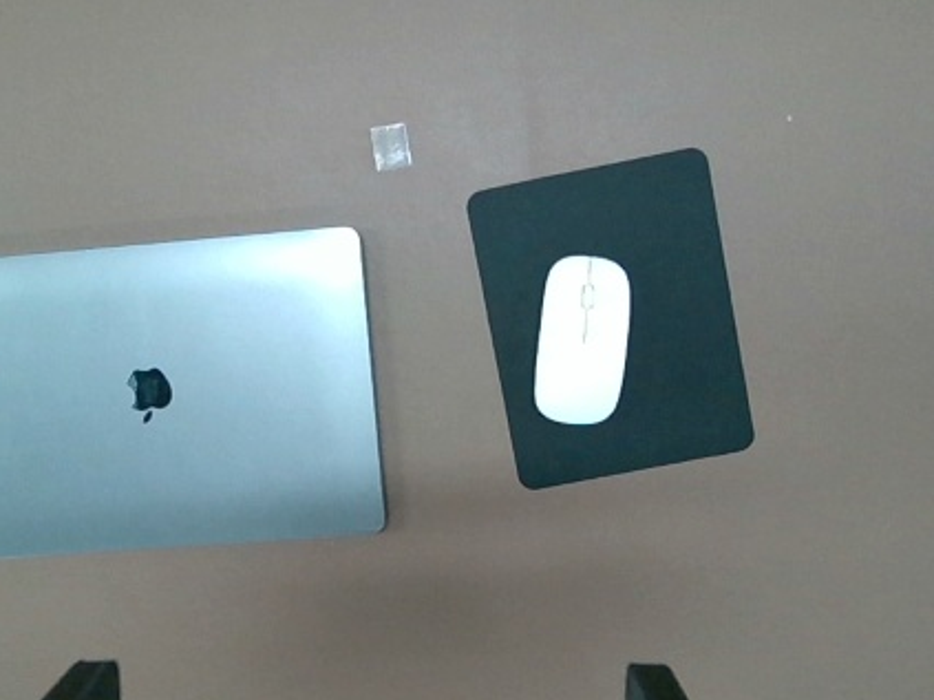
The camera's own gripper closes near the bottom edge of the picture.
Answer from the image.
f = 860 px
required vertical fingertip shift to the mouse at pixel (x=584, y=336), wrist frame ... Up: 4 cm
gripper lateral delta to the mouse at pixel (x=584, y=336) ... Right: 11 cm
